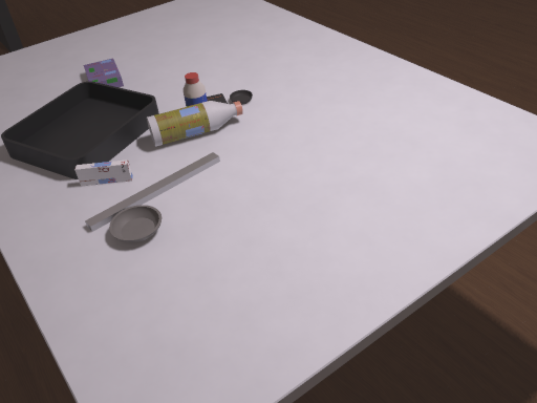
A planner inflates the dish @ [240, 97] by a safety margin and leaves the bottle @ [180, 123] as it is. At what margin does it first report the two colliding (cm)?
5.0cm

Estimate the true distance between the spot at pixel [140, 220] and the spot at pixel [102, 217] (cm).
6.8cm

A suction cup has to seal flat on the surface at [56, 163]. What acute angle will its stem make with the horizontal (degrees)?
1 deg

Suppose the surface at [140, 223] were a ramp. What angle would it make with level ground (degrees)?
2 deg

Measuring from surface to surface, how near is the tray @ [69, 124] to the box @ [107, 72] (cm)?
2.6cm

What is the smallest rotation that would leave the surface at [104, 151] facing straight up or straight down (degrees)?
90 deg

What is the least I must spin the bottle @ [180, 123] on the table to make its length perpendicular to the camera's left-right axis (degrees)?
72 deg

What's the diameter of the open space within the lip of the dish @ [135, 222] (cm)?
8.2cm

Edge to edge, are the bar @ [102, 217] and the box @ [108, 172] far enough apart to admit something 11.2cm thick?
no

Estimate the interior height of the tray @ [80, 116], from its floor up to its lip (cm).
4.1cm

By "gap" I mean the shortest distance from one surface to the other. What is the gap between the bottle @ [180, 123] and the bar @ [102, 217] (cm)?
7.6cm

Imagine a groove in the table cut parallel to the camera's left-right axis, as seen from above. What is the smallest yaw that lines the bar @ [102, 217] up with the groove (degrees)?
41 deg

